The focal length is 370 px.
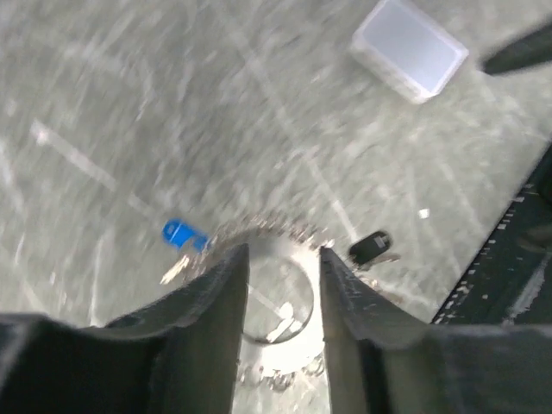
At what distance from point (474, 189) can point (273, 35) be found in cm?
27.1

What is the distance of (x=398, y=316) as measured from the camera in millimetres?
79

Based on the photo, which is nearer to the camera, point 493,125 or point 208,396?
point 208,396

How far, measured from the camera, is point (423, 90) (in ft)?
1.230

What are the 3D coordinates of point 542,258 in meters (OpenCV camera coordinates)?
(0.291, 0.056, 0.386)

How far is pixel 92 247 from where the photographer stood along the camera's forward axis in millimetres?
360

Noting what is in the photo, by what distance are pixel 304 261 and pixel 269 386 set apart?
0.125m

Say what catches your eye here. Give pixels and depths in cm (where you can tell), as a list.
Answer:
- blue tag (179, 234): 36.6 cm
- black key (370, 246): 37.6 cm
- white phone-like slab (410, 47): 37.7 cm
- ring (266, 231)

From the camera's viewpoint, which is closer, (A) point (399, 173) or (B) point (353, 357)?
(B) point (353, 357)

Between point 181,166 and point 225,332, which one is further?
point 181,166

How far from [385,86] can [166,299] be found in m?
0.368

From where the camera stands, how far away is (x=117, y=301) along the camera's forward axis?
35.7cm

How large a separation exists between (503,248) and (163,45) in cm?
41.5

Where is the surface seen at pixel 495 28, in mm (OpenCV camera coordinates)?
(253, -206, 411)

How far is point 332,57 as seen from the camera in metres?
0.394

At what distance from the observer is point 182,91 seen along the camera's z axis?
37.9cm

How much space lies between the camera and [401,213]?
38.3 cm

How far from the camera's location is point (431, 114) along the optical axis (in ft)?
1.298
